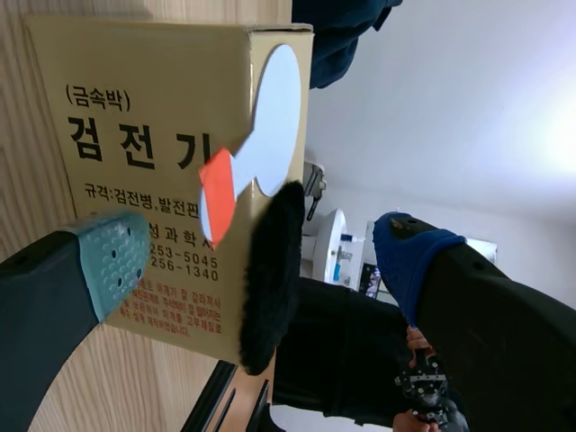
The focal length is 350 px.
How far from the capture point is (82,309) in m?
0.092

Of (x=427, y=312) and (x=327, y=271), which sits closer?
(x=427, y=312)

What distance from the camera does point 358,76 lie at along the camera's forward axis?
145.6 centimetres

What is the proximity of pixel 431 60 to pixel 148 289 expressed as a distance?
1.376 m

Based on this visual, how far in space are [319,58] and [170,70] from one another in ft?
1.830

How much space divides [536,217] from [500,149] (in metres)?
0.896

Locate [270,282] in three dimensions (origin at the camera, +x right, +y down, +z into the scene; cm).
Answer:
(-1.2, 3.4, 17.6)

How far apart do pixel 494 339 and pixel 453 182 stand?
7.377 ft

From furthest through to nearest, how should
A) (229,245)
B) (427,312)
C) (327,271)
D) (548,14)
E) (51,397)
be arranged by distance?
1. (327,271)
2. (548,14)
3. (51,397)
4. (229,245)
5. (427,312)

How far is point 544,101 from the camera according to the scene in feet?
4.360

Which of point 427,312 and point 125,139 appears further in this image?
point 125,139

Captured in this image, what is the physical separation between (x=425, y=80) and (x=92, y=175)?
1.456m

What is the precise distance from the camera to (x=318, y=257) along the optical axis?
226.4 centimetres

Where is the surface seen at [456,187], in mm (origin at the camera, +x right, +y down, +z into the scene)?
(1007, -164, 2163)

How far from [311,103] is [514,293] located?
1750 millimetres

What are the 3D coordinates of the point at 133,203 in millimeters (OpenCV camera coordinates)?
(-80, -5, 176)

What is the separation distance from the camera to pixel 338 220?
2.328 meters

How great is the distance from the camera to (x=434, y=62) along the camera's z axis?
128.6cm

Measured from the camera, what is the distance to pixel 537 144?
5.186 ft

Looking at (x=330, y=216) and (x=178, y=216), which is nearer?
(x=178, y=216)

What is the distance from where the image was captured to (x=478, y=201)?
2.260 metres

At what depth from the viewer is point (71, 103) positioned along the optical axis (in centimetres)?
15.9

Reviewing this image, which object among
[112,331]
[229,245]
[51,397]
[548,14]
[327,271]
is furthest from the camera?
[327,271]
